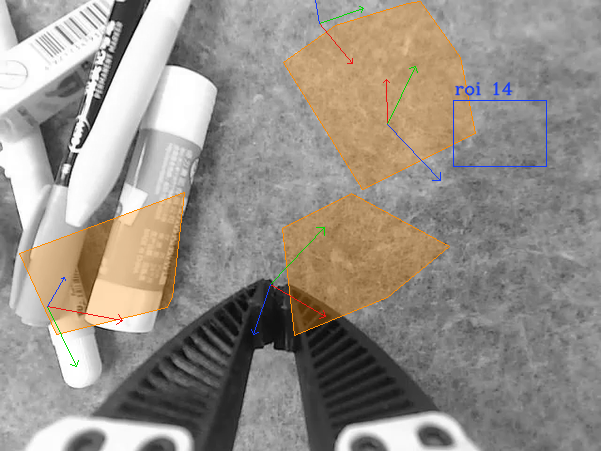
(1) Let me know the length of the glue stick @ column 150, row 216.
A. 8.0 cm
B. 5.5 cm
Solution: A. 8.0 cm
